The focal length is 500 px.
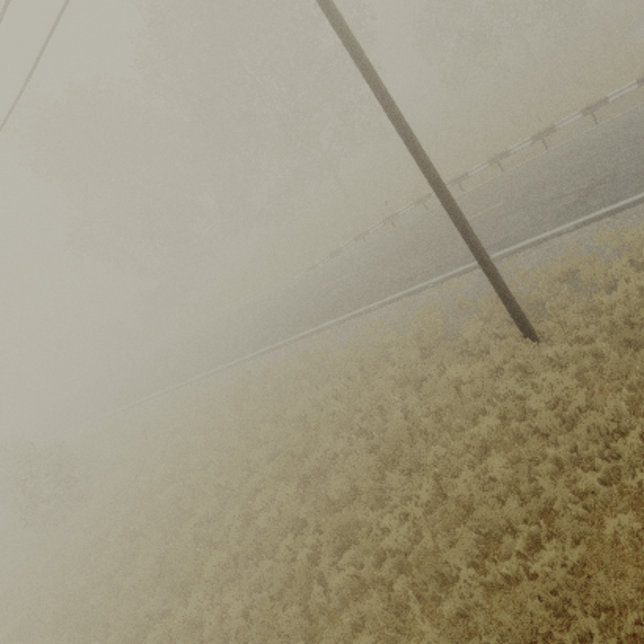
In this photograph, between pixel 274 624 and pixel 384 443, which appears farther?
pixel 384 443

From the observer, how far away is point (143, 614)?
12.8 metres

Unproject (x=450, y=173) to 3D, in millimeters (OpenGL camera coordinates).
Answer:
(6897, 7814, -26296)

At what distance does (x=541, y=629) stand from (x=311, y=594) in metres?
4.62

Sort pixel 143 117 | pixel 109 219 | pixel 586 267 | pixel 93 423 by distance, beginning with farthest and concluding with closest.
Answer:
1. pixel 109 219
2. pixel 143 117
3. pixel 93 423
4. pixel 586 267

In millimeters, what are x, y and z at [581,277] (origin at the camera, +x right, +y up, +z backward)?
(6309, 1075, -11513)

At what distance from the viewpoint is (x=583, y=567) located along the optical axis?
6.88 meters

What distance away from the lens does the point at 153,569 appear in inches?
573

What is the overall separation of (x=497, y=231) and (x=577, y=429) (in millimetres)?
10106

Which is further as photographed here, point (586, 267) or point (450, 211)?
point (586, 267)

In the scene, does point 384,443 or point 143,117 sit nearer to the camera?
point 384,443

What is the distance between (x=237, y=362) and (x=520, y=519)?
59.1 feet

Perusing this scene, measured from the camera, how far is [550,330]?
436 inches

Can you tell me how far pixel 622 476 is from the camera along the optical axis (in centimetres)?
742

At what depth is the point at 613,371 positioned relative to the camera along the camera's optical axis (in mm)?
8985

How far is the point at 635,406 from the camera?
8386 millimetres

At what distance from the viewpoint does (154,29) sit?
3061cm

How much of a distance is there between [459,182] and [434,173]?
13945 mm

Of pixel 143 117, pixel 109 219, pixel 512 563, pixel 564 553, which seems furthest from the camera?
pixel 109 219

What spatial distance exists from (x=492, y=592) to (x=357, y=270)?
16.8 m

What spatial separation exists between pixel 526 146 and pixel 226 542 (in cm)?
2032

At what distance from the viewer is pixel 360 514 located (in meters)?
10.4
